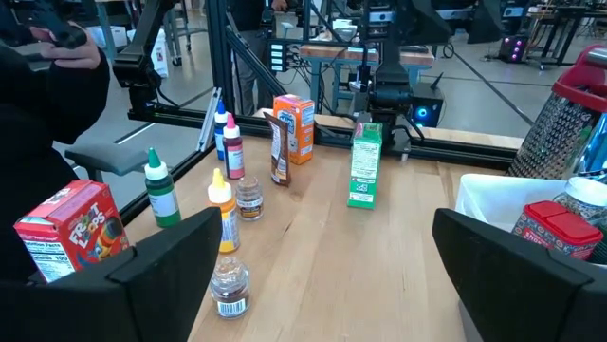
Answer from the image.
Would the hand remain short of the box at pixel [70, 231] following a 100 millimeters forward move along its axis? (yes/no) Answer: Yes.
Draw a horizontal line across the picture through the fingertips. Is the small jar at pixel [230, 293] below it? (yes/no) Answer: Yes.
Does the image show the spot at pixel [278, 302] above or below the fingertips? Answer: Below.
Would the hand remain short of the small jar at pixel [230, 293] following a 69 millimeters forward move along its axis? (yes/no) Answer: Yes.
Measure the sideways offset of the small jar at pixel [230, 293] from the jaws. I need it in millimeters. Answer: 82 to the left
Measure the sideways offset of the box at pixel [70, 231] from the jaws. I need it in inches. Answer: 8.9 to the left
